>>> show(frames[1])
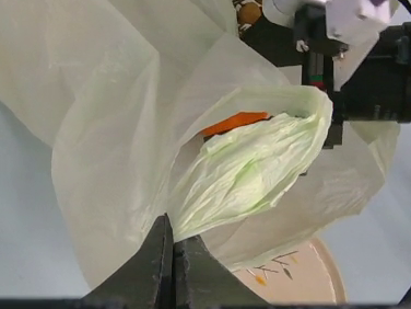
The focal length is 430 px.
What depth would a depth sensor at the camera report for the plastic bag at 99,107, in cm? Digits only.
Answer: 24.7
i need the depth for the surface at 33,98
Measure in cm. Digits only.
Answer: 30.9
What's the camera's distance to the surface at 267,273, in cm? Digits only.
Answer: 43.7
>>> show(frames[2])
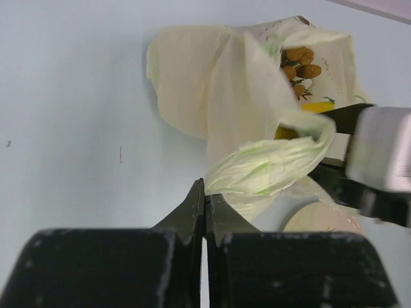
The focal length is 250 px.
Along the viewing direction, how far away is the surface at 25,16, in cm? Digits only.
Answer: 36.1
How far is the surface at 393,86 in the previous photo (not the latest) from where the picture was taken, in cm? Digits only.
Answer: 25.8
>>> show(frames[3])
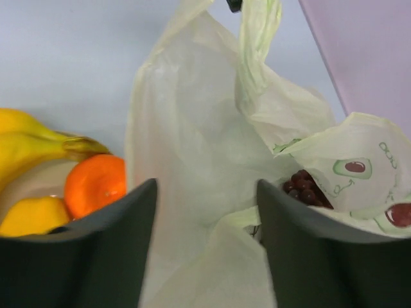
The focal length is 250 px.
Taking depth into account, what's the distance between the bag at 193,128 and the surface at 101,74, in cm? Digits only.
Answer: 14.3
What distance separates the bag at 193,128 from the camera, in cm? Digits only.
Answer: 36.6
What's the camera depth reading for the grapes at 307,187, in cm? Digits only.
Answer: 37.4
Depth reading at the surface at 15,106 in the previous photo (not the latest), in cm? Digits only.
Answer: 33.4
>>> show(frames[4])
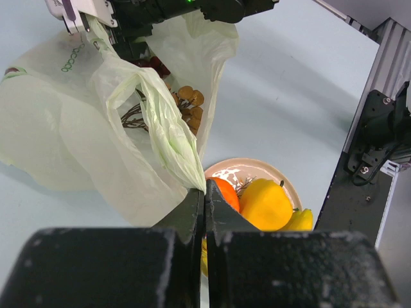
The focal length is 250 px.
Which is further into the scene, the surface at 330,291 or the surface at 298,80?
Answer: surface at 298,80
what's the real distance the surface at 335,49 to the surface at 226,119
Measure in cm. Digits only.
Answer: 30.4
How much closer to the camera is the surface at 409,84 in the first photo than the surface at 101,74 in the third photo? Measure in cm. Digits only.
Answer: 8.6
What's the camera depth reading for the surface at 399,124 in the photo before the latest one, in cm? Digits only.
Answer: 47.1
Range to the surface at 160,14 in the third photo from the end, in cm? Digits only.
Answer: 43.6
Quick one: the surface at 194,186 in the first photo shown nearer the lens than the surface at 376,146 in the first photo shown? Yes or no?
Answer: yes
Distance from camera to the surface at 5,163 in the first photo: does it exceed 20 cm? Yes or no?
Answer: yes
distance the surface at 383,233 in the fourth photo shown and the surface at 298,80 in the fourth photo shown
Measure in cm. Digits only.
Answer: 32.9
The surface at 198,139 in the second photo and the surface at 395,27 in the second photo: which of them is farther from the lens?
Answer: surface at 395,27 in the second photo
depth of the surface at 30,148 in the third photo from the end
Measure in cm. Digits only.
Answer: 33.2
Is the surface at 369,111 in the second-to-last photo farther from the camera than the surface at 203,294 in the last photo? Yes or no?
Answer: yes
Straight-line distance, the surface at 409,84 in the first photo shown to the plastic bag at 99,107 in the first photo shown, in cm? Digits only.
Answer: 17.5
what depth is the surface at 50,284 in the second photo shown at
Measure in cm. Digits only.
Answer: 3.1
